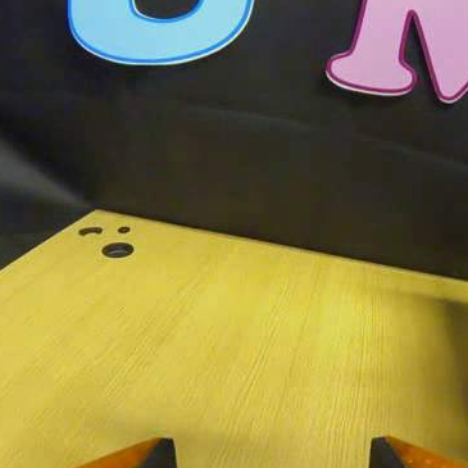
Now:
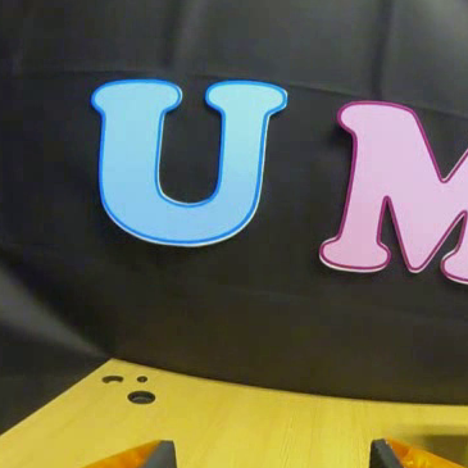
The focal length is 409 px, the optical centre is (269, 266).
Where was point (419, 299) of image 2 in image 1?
[452, 140]
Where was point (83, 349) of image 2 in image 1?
[64, 200]
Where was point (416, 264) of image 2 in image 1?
[448, 93]
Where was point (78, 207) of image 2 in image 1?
[51, 45]
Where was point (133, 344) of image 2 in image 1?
[117, 191]
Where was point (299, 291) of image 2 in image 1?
[302, 119]
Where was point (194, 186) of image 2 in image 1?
[174, 1]
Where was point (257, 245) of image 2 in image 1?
[252, 66]
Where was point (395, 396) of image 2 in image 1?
[415, 263]
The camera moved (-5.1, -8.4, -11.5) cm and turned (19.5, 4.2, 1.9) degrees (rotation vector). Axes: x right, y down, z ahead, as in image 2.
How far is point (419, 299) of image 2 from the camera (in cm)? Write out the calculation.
Match in image 1: (452, 140)
Lens distortion: too large to triangulate
Depth ≈ 67.7 cm
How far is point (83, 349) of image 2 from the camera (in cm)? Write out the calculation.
Match in image 1: (64, 200)
Lens distortion: too large to triangulate
Depth ≈ 80.0 cm
